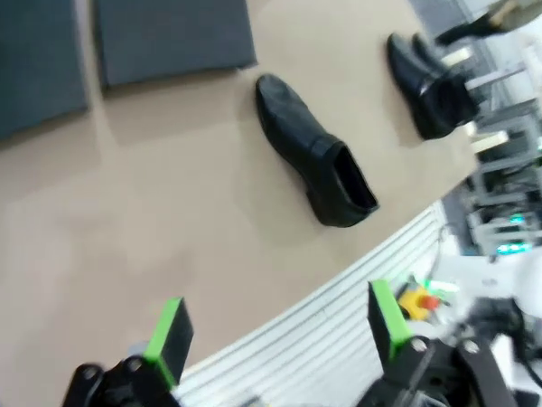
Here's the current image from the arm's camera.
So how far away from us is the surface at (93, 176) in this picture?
0.381 m.

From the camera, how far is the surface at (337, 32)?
0.621 m.

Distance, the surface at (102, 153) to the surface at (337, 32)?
0.521 m.

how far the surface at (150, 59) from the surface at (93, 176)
0.166 m.

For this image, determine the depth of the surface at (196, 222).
0.442 m.

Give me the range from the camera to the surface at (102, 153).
0.389 m.

